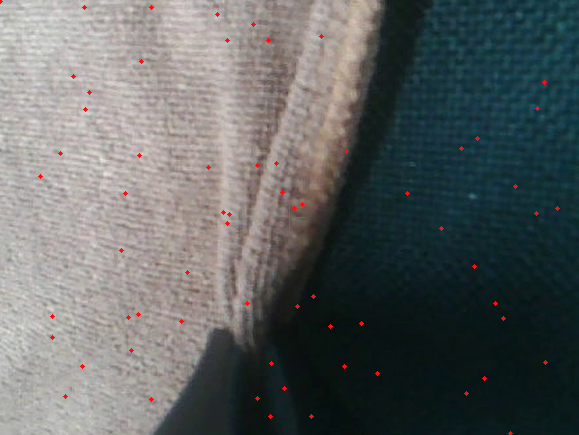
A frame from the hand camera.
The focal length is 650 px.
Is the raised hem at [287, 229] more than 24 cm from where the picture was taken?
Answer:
Nope
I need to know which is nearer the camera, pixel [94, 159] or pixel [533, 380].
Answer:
Pixel [533, 380]
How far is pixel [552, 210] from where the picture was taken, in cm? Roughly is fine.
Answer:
9 cm
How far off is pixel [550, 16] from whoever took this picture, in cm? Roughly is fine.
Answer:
9 cm
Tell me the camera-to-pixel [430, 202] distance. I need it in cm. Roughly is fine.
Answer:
10 cm
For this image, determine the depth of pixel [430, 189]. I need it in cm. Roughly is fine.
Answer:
10 cm
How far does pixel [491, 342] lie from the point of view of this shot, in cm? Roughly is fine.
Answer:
10 cm
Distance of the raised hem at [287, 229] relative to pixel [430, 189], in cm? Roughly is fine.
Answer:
2 cm
